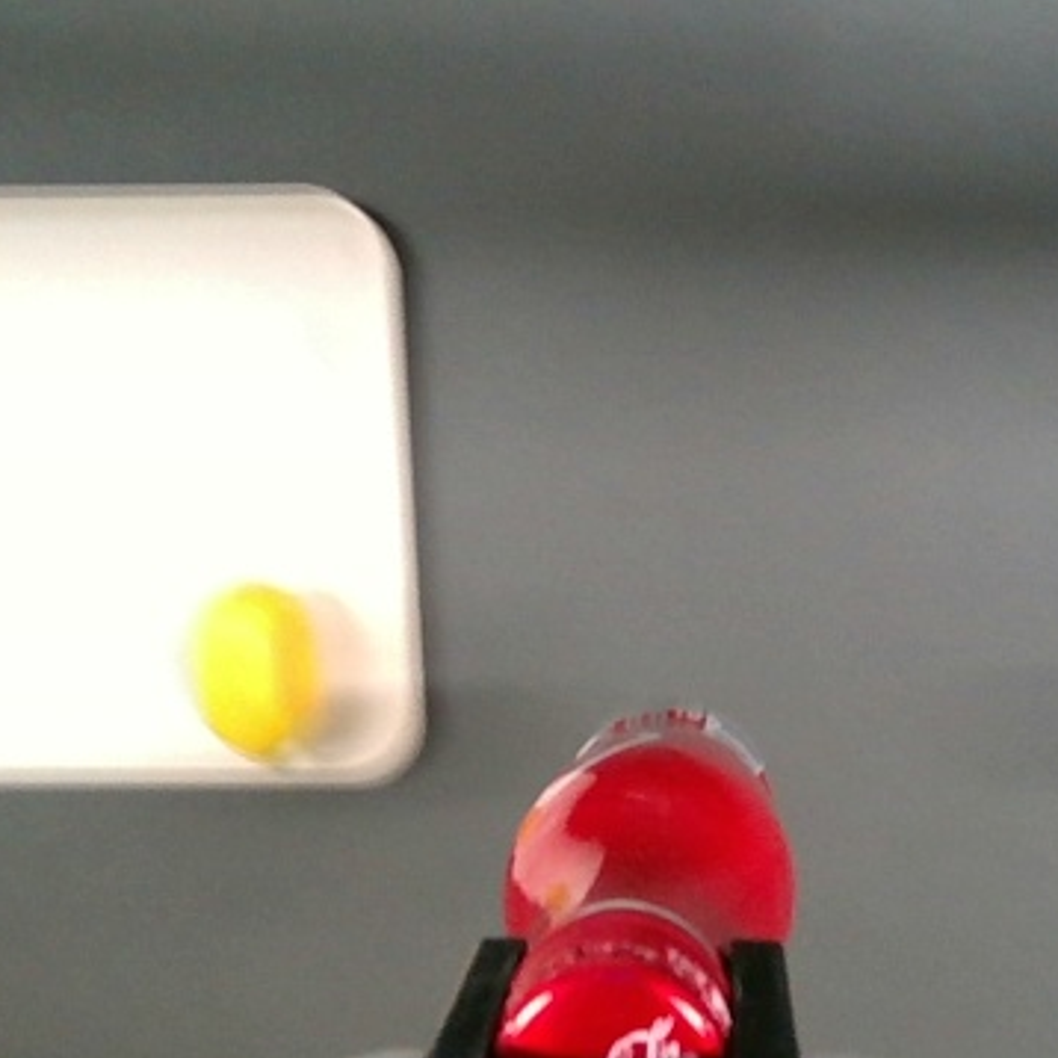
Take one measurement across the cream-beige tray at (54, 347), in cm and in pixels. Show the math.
Physical span: about 27.3 cm
Opposite edges: (72, 194), (75, 788)
Span in pixels = sqrt((75 - 72)^2 + (788 - 194)^2) = 594 px
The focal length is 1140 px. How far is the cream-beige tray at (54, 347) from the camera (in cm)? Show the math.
Depth = focal length * physical span / span in pixels = 1140 * 27.3 / 594 = 52.4 cm
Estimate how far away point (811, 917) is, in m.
0.560
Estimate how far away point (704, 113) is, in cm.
48.7
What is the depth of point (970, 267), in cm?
50.0
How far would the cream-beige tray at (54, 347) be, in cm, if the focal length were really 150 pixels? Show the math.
Depth = focal length * physical span / span in pixels = 150 * 27.3 / 594 = 6.9 cm
